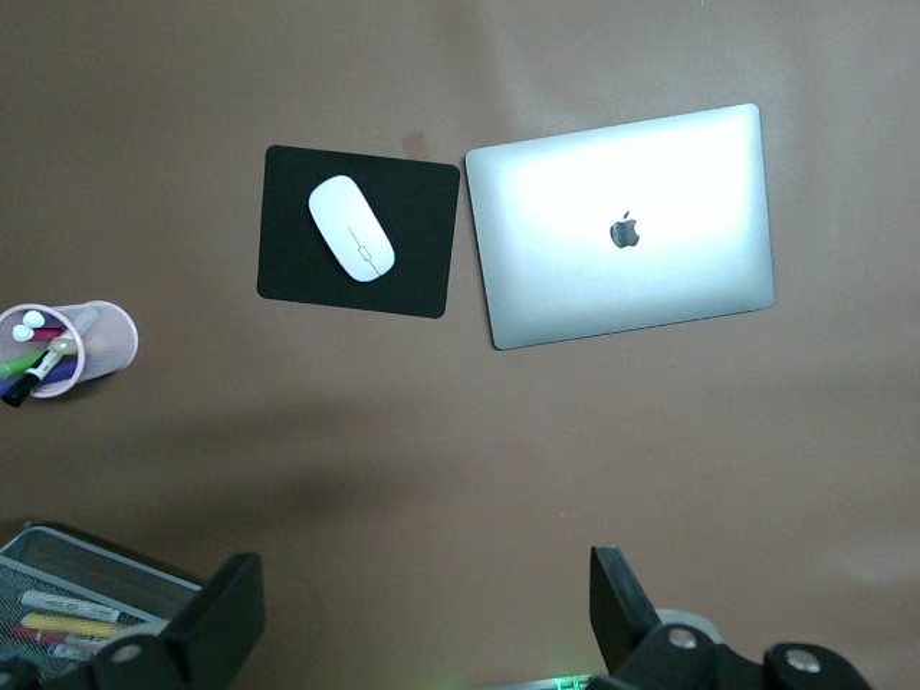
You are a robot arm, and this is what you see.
If the white mouse were used as a stand-in for the size of the silver-grey laptop, would that overestimate or underestimate the size of the silver-grey laptop?
A) underestimate
B) overestimate
A)
If you could just squeeze the silver-grey laptop through an opening, would the white mouse make it through that same opening?
A) no
B) yes
B)
If this photo were mirrored left-to-right, would the white mouse then appear to the right of the silver-grey laptop?
A) yes
B) no
A)
Which way should a wrist camera swing, left or right, to re-center its view from the white mouse to the silver-grey laptop?
A) right
B) left
A)
